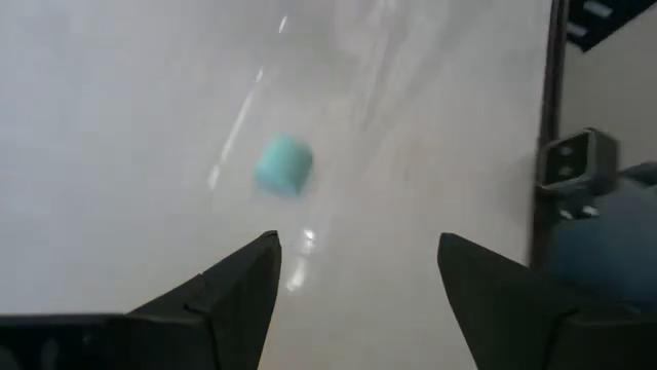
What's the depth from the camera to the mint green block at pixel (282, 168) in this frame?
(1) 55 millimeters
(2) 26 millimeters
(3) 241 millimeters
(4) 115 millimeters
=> 3
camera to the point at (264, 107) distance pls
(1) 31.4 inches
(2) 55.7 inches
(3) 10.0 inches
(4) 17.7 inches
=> 3
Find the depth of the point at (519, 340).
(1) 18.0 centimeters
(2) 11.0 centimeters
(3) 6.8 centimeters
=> 3
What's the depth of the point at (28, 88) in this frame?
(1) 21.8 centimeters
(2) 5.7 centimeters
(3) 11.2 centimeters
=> 1
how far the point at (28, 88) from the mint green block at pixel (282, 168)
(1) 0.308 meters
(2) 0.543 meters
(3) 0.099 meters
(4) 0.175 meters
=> 4
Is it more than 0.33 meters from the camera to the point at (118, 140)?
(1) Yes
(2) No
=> 2
